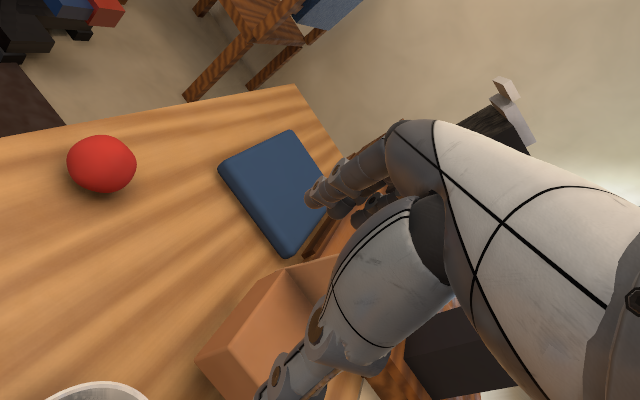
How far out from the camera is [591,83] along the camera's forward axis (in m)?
1.89

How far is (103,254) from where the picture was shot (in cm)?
35.8

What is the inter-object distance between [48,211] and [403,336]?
0.38m

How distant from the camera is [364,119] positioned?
237.0 cm

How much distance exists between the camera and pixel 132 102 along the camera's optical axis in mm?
1487

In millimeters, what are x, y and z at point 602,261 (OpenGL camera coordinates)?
(43, -9, -51)

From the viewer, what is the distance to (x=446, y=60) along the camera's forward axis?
2073 millimetres

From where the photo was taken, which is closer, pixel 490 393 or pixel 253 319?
pixel 253 319

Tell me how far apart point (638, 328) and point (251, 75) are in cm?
268.5

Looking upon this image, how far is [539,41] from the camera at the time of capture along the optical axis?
74.50 inches

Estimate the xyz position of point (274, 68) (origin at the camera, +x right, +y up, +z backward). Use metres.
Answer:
(-0.305, 0.883, -2.232)

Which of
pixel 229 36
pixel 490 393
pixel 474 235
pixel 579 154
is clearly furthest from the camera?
pixel 229 36

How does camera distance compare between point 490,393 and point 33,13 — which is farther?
point 490,393

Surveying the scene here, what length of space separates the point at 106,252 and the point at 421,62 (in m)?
2.18

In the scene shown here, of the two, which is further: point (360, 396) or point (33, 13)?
point (33, 13)

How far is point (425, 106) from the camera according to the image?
2.21 m

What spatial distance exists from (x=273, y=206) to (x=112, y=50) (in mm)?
1477

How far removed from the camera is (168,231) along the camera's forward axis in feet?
1.42

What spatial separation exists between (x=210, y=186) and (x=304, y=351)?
44.9cm

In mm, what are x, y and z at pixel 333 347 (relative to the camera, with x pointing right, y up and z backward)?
(4, -45, -102)

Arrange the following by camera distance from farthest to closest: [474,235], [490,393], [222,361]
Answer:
[490,393] → [222,361] → [474,235]

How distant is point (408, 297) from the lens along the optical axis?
0.281ft
